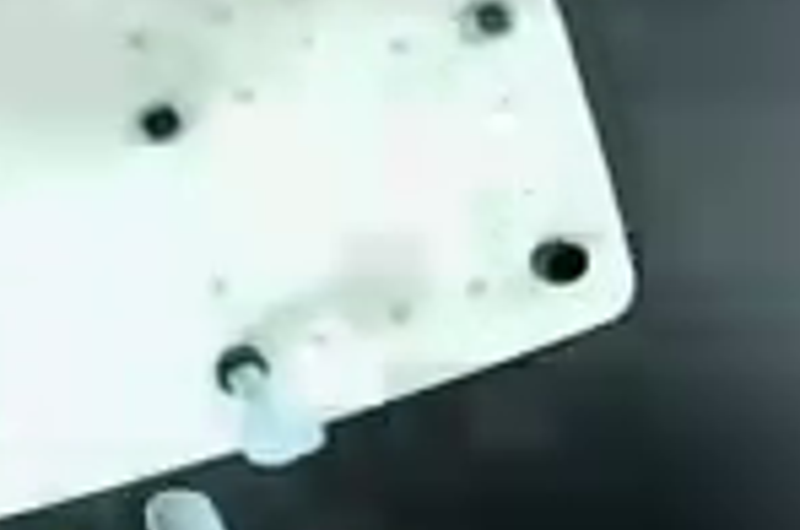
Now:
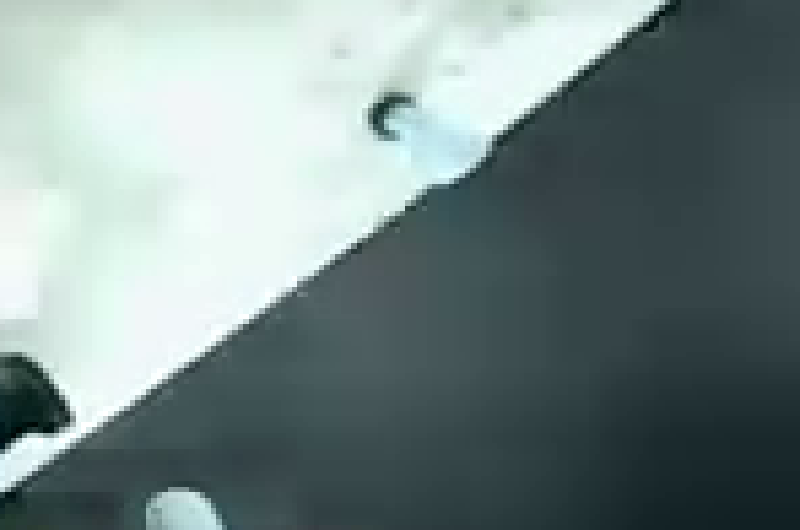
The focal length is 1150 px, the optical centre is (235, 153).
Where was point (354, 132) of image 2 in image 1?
[198, 372]
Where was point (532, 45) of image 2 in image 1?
[404, 346]
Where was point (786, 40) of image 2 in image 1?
[664, 412]
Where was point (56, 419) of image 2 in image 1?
out of view
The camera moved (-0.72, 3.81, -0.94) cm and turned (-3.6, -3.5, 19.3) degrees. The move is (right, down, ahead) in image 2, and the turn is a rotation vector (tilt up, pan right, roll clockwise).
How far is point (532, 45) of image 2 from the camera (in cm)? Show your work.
Same point in image 1: (404, 346)
Lens distortion: too large to triangulate
Depth ≈ 27.7 cm
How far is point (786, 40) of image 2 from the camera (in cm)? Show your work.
Same point in image 1: (664, 412)
Lens distortion: too large to triangulate
Depth ≈ 28.3 cm
